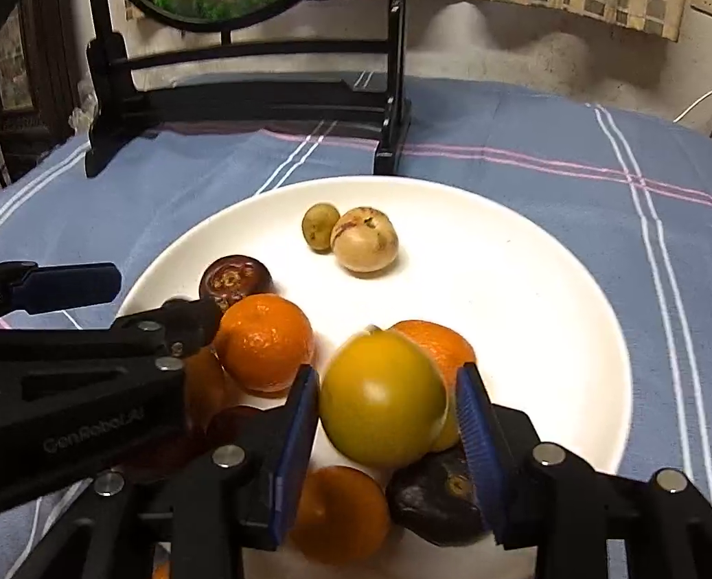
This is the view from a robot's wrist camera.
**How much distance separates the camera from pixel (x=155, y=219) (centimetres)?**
Looks like 30.4 centimetres.

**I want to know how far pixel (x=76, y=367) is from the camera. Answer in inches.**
2.9 inches or so.

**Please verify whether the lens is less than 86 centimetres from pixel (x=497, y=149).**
yes

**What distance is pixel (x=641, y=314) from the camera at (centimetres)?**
20.8 centimetres from the camera.

